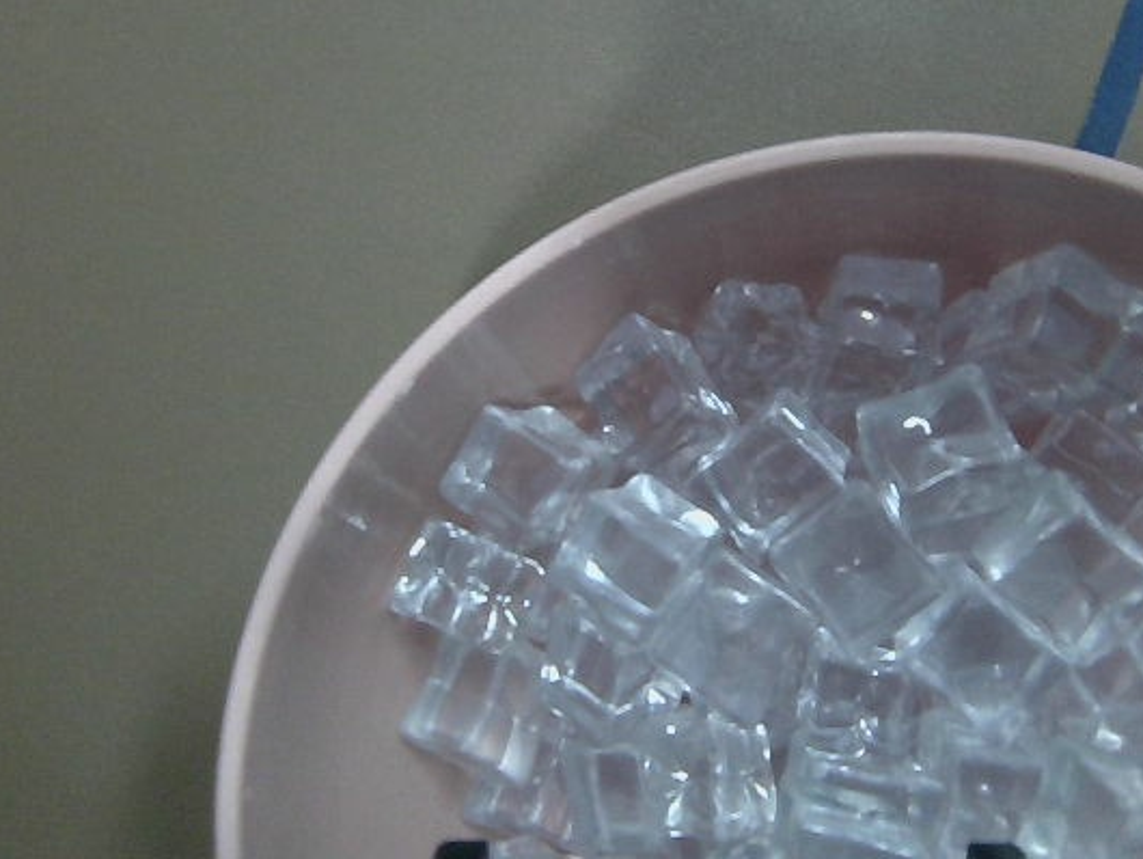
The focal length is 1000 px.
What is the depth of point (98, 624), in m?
0.239
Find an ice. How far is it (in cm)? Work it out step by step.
Pixel: (518, 475)
Edges: (483, 529), (566, 419)
Apparent span = sqrt((566 - 483)^2 + (529 - 419)^2) = 138 px
True span ≈ 2.6 cm
Distance = focal length * true span / apparent span = 1000 * 2.6 / 138 = 18.8 cm
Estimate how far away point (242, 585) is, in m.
0.240
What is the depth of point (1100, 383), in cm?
18.0
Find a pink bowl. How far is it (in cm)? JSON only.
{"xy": [318, 773], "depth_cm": 16.6}
